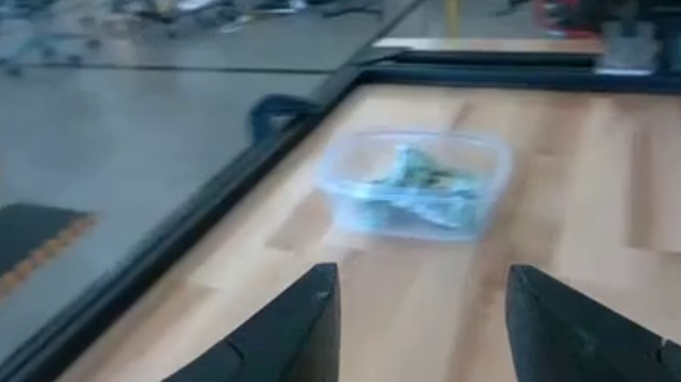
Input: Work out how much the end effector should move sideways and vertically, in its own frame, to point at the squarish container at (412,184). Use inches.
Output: Go 1 inch right and 4 inches down.
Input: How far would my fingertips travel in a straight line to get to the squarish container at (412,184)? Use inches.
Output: 13 inches in a straight line.
